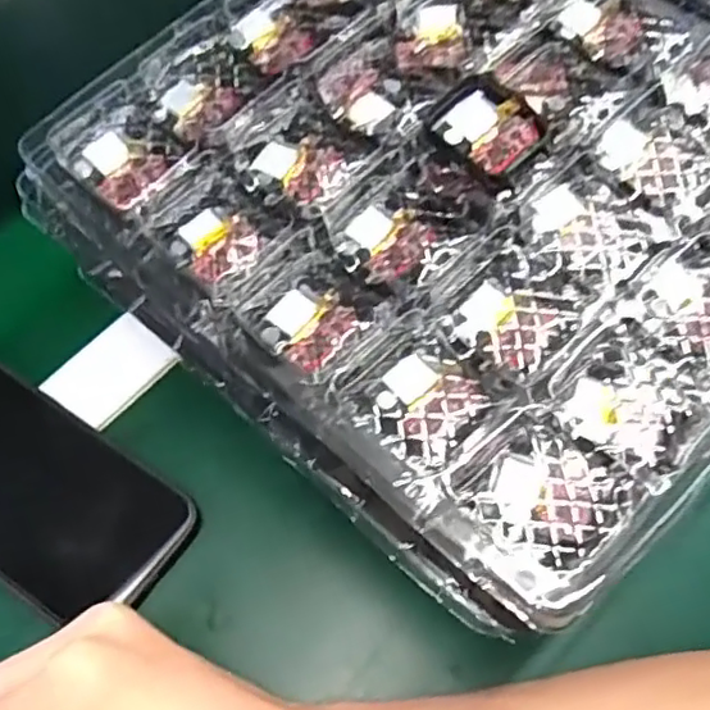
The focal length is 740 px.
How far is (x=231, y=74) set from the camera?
1.165 ft

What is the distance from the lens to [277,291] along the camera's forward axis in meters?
0.30

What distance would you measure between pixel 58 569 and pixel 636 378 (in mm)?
249

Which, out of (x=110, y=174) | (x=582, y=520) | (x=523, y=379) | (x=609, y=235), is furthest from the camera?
(x=110, y=174)

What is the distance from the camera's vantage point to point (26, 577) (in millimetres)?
309

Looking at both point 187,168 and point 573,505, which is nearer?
point 573,505

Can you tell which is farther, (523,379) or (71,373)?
(71,373)

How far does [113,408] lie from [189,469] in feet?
0.17

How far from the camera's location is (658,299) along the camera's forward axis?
11.55 inches

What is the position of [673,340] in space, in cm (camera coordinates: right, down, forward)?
(11.8, -0.3, 28.2)

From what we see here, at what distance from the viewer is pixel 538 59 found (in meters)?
0.35

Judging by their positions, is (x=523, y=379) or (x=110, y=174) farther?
(x=110, y=174)

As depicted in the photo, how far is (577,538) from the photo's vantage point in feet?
0.78

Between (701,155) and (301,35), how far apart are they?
18.4 cm

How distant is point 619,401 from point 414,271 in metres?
0.09

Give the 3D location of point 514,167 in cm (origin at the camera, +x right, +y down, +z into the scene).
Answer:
(6.2, -7.0, 30.8)

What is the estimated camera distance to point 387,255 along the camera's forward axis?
1.001ft

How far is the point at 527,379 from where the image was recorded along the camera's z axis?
0.27m

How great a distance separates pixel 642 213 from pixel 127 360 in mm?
246

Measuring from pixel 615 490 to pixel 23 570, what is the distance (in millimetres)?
246

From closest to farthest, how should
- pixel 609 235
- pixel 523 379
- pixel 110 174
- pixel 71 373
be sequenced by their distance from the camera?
pixel 523 379 < pixel 609 235 < pixel 110 174 < pixel 71 373

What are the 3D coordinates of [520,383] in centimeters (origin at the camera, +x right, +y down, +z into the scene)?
(6.0, 1.2, 27.0)

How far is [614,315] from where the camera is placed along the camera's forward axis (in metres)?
0.29
